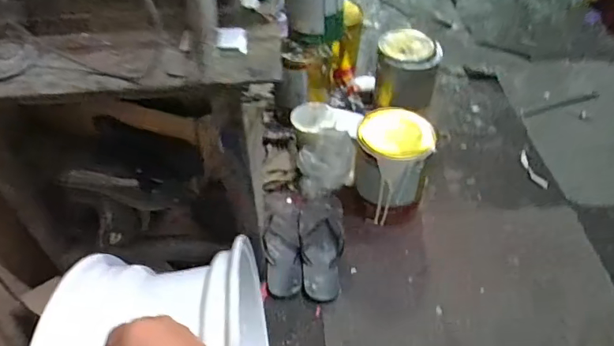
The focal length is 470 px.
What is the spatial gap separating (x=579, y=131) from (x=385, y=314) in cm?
89.8

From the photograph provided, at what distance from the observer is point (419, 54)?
1.19 m

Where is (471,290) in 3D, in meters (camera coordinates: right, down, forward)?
(0.332, 0.236, 0.946)

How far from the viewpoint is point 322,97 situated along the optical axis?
1.31 m

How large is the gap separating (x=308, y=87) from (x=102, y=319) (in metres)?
0.87

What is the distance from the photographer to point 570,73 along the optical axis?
134.3 centimetres

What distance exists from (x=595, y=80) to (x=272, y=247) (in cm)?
108.3

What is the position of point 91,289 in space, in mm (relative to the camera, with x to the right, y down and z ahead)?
(-243, 131, 529)

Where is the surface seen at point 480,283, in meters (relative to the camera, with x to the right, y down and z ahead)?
(0.352, 0.225, 0.952)

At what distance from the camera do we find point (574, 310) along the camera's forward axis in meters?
0.95

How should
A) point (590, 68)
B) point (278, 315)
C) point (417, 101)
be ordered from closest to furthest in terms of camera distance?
point (278, 315), point (417, 101), point (590, 68)

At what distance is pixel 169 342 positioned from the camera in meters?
0.40

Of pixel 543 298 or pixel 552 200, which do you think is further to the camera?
pixel 552 200

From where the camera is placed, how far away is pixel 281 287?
0.97 meters

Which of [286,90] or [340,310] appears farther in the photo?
[286,90]

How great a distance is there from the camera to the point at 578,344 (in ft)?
3.11

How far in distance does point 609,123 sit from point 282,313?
105.5cm

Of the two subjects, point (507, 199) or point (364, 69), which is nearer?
point (507, 199)

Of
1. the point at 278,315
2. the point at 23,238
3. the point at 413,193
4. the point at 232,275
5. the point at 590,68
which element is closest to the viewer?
the point at 232,275

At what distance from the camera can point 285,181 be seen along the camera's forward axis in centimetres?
119.0

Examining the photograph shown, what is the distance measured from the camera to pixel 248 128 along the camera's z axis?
868mm

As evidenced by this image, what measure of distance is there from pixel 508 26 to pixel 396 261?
1.20 meters

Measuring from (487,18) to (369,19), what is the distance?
45.8 cm
